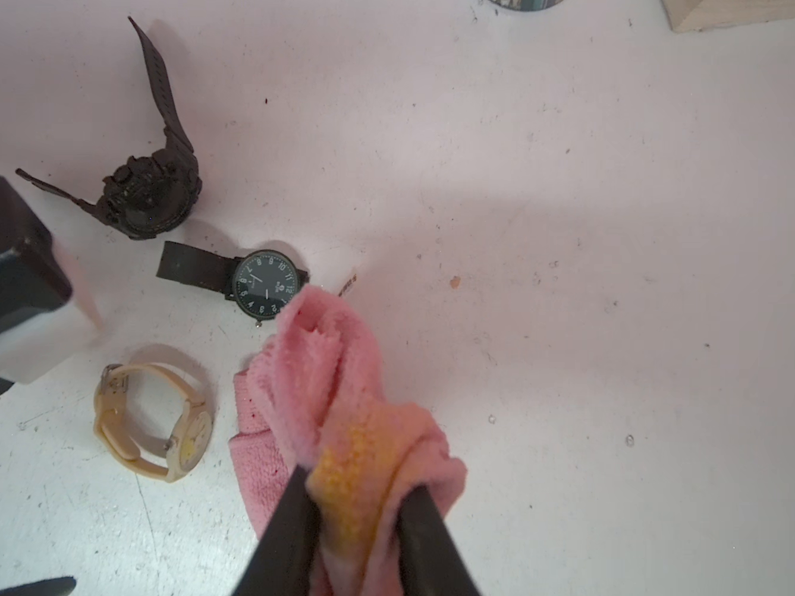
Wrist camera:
Q1. Will moving the gripper forward by 30 centimeters undershoot the dark watch located at <266, 284> at the fingertips? Write 1 for yes and 0 for no.
A1. 0

Q2. answer left or right: which way must the dark watch located at <266, 284> move to be horizontally centred in the image?
A2. right

Q3. Does moving the gripper forward 4 centimeters result in the fingertips stopping short of the beige watch located at <188, 435>? Write 1 for yes and 0 for no.
A3. 1

Q4. Quick one: in the image, is the beige watch located at <188, 435> down or up from the dark watch located at <266, 284>?
A4. down

Q5. Which sideways direction is away from the beige watch located at <188, 435> for the gripper, left or right?
A5. right

